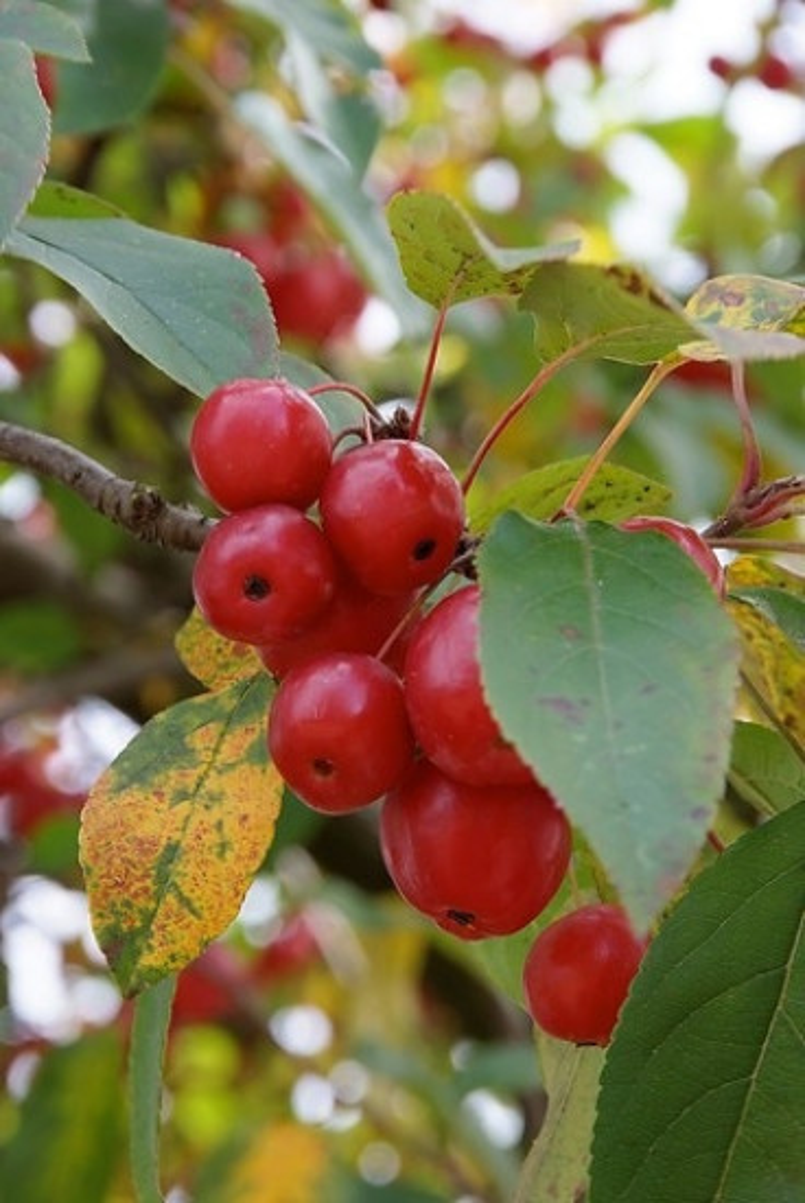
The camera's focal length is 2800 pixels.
(1) Need the farther of the yellowing leaf at (180, 832) and the green leaf at (611, 690) from the camera.
Solution: the yellowing leaf
(2) How far is the crabapple fruit at (473, 851) from me, looking through this camera? No need to be exact.
Solution: 296mm
(3) How far away from the viewer does the red crabapple at (456, 696) sit? No need to be exact.
Solution: 284mm
(4) Report the point-to-point distance between the crabapple fruit at (473, 851) and the spot at (370, 569). No need to be exact.
Solution: 33mm
